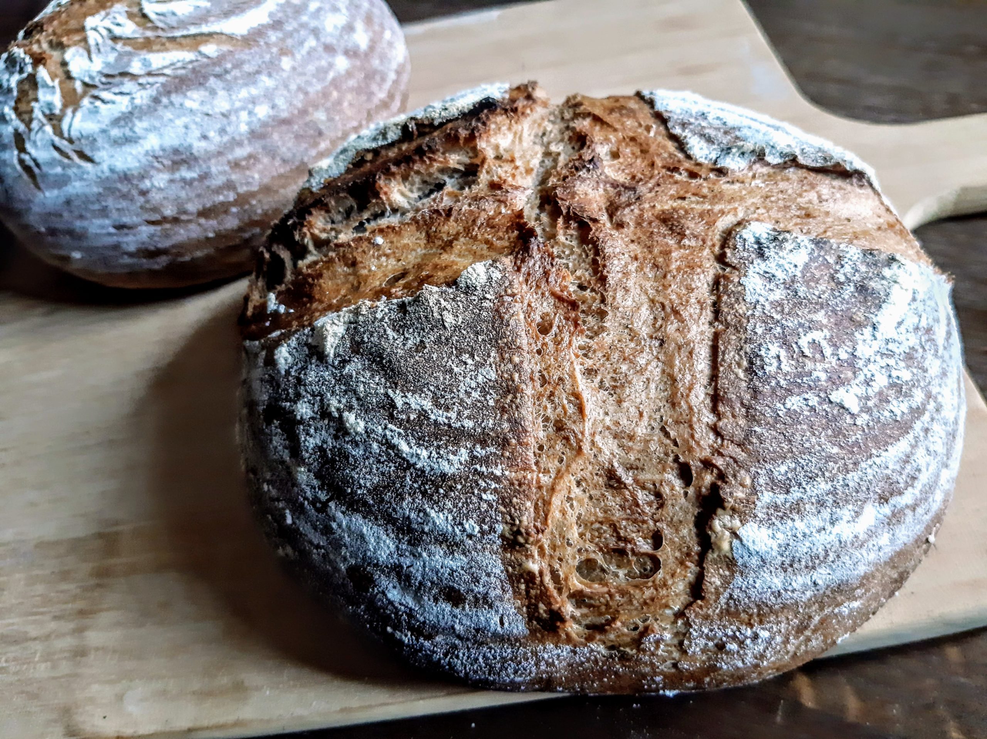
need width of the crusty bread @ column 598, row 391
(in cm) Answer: 21.0
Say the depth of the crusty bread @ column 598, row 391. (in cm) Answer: 25.7
